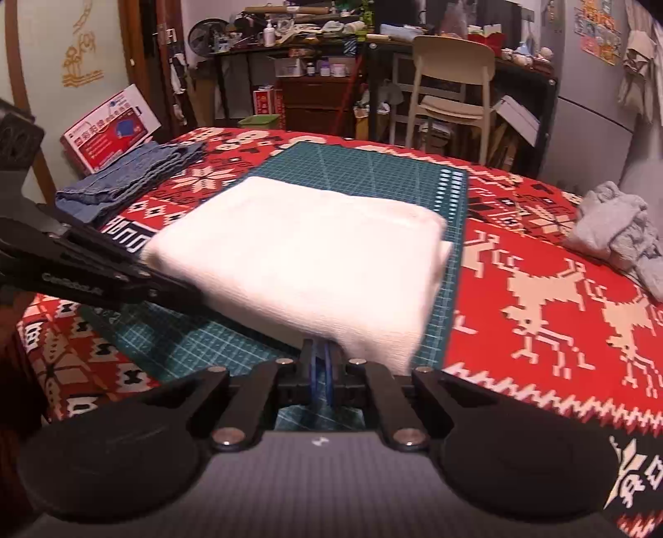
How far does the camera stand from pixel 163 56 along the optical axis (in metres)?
1.447

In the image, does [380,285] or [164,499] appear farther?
[380,285]

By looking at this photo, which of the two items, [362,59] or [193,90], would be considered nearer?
[362,59]

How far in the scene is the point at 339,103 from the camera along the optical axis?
161.1 centimetres

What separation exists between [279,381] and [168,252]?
0.161m

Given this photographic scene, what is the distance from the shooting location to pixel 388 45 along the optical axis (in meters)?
1.200

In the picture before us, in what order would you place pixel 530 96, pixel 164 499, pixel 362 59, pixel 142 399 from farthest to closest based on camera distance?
pixel 362 59, pixel 530 96, pixel 142 399, pixel 164 499

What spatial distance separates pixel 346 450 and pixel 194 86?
114.61 inches

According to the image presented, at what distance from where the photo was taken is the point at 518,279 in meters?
0.238

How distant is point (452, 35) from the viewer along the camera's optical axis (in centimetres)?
112.3

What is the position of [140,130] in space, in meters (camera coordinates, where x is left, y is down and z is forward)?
(0.984, -0.781, 1.358)

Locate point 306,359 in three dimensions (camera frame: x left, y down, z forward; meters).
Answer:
(0.005, 0.033, 0.113)

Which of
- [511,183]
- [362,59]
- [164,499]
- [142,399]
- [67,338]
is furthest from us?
[362,59]

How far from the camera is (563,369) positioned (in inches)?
6.45

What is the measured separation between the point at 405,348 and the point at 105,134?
1694 millimetres

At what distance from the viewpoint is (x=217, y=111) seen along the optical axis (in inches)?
92.65

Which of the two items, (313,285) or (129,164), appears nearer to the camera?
(313,285)

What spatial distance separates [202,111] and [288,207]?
261.3cm

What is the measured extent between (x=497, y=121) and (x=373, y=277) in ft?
5.206

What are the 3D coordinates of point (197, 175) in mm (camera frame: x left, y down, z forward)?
(186, -148, 430)

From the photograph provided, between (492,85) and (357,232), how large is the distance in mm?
1639

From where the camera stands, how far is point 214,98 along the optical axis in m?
2.274

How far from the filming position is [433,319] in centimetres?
21.0
